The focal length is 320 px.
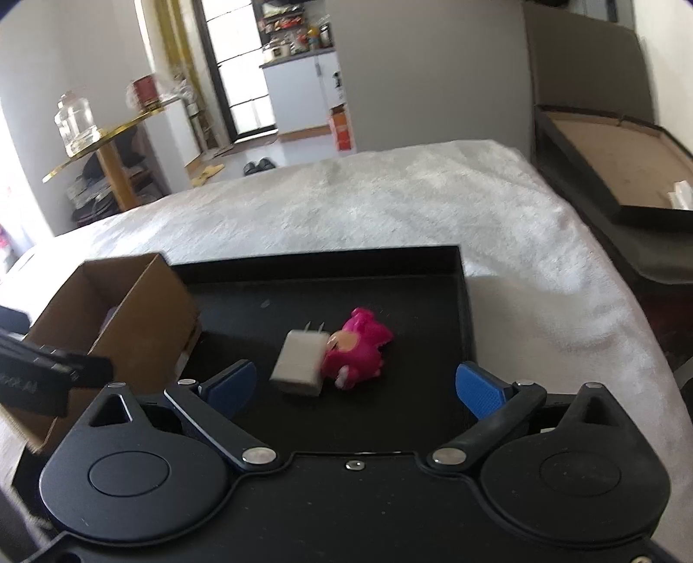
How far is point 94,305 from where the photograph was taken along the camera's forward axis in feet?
0.92

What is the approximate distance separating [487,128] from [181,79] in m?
2.87

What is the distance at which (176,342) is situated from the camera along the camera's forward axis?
0.791ft

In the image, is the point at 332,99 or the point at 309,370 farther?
the point at 332,99

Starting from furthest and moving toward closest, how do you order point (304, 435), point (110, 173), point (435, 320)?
point (110, 173), point (435, 320), point (304, 435)

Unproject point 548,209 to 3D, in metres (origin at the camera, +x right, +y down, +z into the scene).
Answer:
(0.235, -0.094, 0.338)

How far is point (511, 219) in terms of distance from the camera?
351 millimetres

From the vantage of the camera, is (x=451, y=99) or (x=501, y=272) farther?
(x=451, y=99)

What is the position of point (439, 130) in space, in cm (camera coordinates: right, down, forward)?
(39.9, -73.6, 137.2)

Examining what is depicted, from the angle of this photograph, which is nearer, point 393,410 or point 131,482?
point 131,482

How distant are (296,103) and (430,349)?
263.2 centimetres

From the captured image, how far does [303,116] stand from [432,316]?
261.0 cm

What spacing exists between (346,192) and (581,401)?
1.535ft

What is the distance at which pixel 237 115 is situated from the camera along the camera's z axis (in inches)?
109.31

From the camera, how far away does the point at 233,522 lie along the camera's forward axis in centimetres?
3.9

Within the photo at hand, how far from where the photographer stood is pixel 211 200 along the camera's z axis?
0.61 metres

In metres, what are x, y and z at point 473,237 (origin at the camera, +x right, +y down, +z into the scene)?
(0.132, -0.055, 0.343)

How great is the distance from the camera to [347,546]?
0.119ft

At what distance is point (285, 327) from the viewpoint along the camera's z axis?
28.2 cm

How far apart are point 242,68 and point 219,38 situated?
43.0 centimetres

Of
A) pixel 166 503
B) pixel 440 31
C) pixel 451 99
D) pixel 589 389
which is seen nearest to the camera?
pixel 166 503

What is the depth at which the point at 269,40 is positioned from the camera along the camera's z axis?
2.22 metres

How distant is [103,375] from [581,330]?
32.5cm
